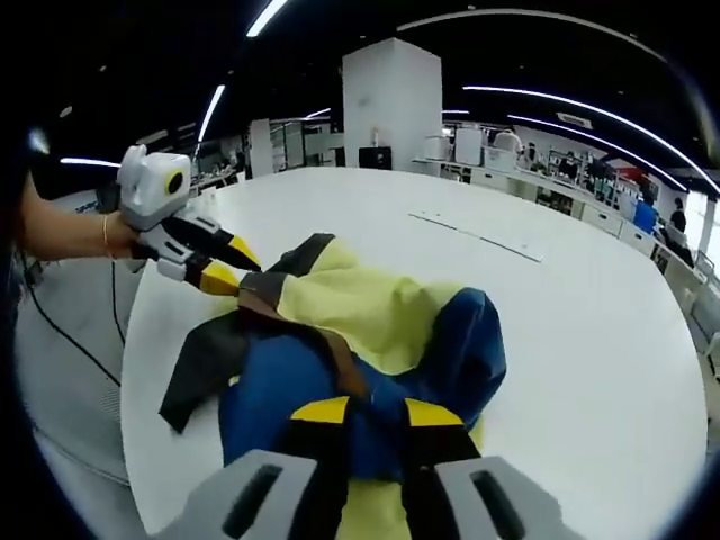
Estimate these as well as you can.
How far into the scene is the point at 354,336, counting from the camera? 18.0 cm.
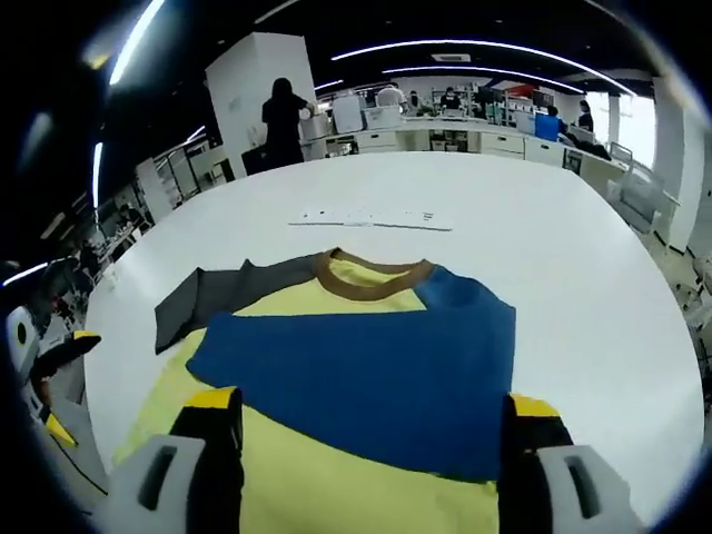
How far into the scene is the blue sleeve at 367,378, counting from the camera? 16.8 cm.
